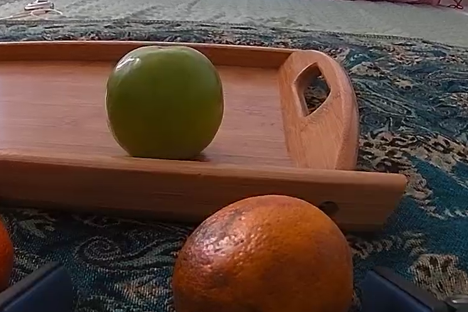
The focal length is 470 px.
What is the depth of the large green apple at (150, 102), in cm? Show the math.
Actual size ≈ 5.6 cm
Edges: (106, 102), (223, 102)
Size in the image = 223 - 106 = 117 px
Distance = focal length * actual size / size in the image = 470 * 5.6 / 117 = 22.5 cm
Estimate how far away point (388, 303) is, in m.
0.11
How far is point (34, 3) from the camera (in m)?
0.88
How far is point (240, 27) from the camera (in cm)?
63.5
